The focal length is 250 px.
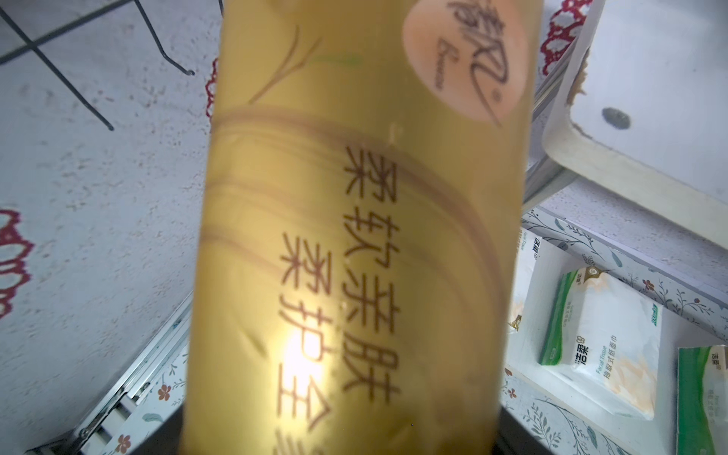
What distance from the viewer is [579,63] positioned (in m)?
0.133

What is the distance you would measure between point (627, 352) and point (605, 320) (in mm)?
33

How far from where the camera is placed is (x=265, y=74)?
0.190 feet

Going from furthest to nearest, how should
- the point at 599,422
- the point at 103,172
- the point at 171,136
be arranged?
the point at 599,422 → the point at 171,136 → the point at 103,172

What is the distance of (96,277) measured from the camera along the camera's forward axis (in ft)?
0.943

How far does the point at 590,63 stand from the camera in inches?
5.07

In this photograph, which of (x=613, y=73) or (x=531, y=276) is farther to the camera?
(x=531, y=276)

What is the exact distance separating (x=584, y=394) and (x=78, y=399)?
25.85 inches

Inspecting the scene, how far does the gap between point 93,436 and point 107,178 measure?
33.2 centimetres

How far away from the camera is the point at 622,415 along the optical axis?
29.9 centimetres

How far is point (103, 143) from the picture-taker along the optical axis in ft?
0.762

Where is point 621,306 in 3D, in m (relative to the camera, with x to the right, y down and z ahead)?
(0.335, 0.092, 0.309)

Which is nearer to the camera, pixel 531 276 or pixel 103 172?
pixel 103 172

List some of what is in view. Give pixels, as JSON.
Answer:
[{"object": "shiny gold soft tissue pack", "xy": [354, 236]}]

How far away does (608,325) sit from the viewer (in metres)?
0.299

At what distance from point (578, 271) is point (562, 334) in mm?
89

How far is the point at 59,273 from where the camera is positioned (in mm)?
254

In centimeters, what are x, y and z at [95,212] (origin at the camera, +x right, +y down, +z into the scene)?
(-25.1, -1.2, 25.5)
